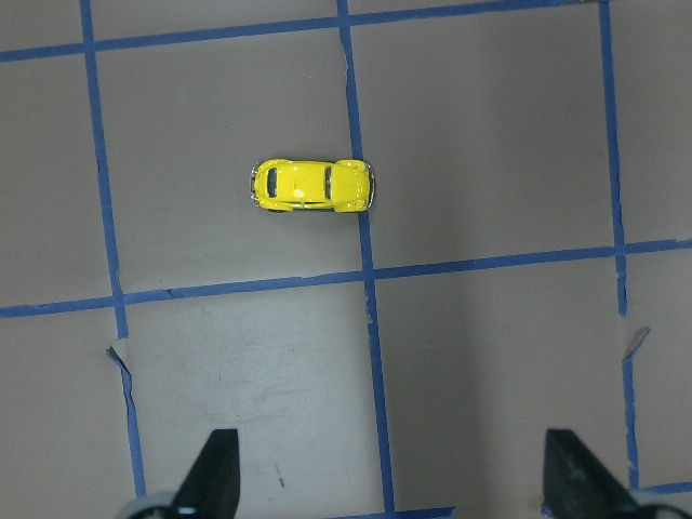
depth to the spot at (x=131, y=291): 481 mm.
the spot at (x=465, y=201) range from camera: 478 mm.
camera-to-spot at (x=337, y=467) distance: 490 mm.
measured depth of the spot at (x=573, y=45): 470 mm.
